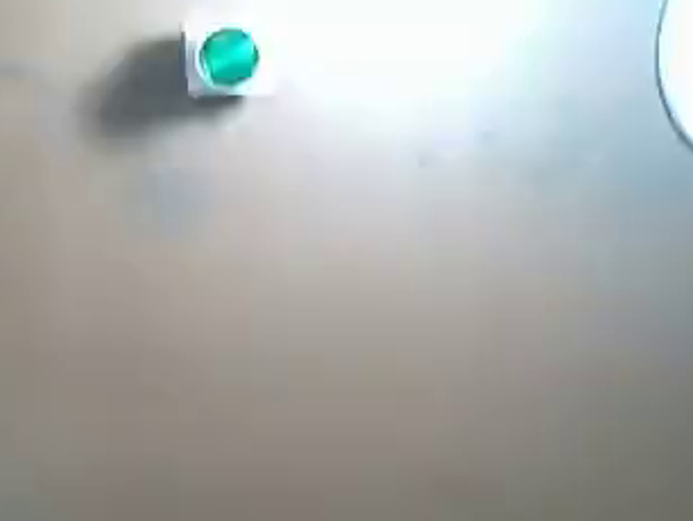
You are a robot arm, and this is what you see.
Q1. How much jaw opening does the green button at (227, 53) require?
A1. ~0.9 in

